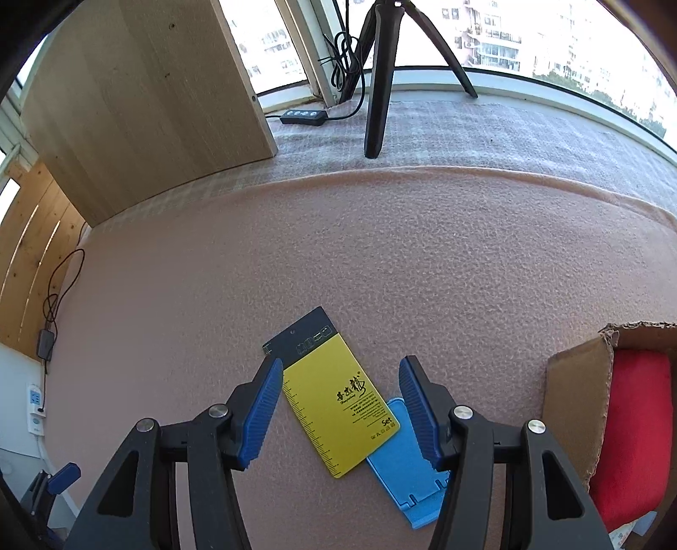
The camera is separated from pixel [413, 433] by 12 cm.
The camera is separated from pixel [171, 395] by 17 cm.
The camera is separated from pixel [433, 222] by 17 cm.
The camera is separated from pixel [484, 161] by 19 cm.
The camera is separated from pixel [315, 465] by 13 cm.
